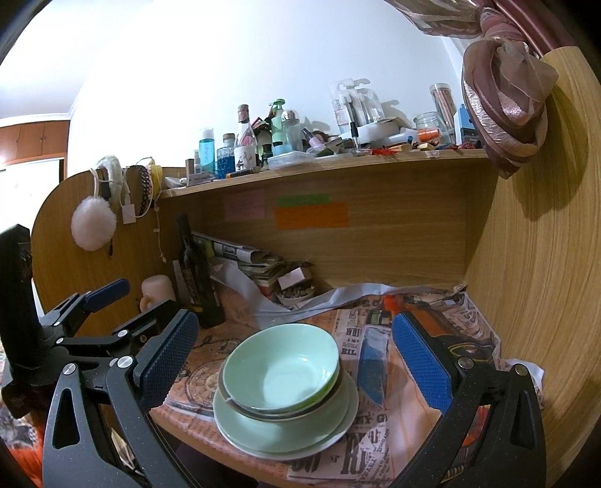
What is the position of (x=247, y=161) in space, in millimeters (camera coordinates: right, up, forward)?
(-95, 178, 449)

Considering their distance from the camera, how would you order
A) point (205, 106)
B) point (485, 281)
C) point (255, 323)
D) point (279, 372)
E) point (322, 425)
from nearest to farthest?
point (322, 425) < point (279, 372) < point (485, 281) < point (255, 323) < point (205, 106)

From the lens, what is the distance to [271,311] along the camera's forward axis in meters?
0.576

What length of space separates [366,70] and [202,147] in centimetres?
49.9

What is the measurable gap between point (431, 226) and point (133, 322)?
600 mm

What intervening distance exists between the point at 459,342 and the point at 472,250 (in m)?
0.221

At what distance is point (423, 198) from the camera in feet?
1.629

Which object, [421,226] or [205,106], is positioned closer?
[421,226]

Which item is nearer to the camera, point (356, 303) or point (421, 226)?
point (421, 226)

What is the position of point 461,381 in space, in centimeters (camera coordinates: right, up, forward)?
(5.8, -4.7, 5.4)

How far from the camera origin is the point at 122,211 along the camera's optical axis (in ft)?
1.443

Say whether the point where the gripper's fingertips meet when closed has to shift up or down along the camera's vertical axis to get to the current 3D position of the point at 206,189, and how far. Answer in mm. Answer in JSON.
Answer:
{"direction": "up", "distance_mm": 162}

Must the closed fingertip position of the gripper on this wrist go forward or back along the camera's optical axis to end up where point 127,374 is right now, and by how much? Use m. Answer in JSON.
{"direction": "back", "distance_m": 0.070}

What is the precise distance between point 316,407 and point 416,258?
0.470 meters

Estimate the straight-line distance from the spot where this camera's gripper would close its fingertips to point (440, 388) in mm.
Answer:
88

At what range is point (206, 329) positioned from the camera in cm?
52.2

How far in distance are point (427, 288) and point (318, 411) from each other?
46.4 centimetres

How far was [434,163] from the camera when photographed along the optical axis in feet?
1.093

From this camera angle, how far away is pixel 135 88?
775 mm

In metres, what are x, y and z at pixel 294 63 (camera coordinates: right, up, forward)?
(0.002, 0.547, 0.526)

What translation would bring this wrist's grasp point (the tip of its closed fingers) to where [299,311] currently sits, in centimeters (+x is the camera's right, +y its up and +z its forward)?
(1.5, -12.2, 43.5)

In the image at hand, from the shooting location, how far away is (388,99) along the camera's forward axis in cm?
47.4

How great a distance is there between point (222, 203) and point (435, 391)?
74.4 centimetres

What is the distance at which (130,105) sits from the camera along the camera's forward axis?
0.808m

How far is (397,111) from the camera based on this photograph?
0.476 metres

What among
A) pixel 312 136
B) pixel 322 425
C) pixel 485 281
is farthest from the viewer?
pixel 312 136

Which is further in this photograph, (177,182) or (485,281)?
(177,182)
